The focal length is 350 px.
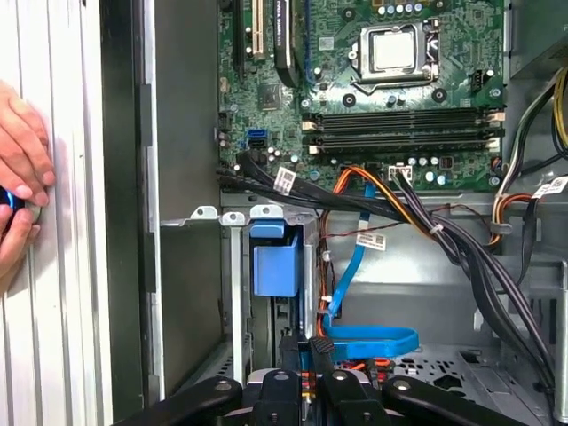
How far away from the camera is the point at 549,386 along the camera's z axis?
7.24 inches

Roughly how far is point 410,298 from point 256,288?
0.643 feet

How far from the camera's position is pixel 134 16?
17.6 centimetres

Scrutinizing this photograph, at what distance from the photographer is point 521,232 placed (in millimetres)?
255

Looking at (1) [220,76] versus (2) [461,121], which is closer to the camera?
(2) [461,121]

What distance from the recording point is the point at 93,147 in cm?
38.1

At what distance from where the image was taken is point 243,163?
0.277m

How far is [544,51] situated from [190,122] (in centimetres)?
25.7

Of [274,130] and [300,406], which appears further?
[274,130]

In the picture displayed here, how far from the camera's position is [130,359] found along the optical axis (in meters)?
0.182

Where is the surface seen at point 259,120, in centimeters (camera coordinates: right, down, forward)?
(-2.1, -9.1, 32.6)

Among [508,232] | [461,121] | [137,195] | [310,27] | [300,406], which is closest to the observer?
[300,406]

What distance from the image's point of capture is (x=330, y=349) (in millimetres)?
147

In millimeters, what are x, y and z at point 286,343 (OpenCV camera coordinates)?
(2, 55, 155)

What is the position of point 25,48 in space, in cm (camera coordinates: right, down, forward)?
(-28.9, -19.1, 39.1)

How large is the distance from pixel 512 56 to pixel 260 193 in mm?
240

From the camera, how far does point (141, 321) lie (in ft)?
0.596

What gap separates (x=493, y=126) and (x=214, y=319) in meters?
0.290

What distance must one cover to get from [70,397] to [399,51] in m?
0.495

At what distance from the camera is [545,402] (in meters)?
0.188

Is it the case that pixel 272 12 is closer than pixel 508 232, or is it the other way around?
pixel 508 232

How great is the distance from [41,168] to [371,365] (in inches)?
15.16

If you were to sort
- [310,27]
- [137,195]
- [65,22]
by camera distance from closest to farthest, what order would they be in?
1. [137,195]
2. [310,27]
3. [65,22]
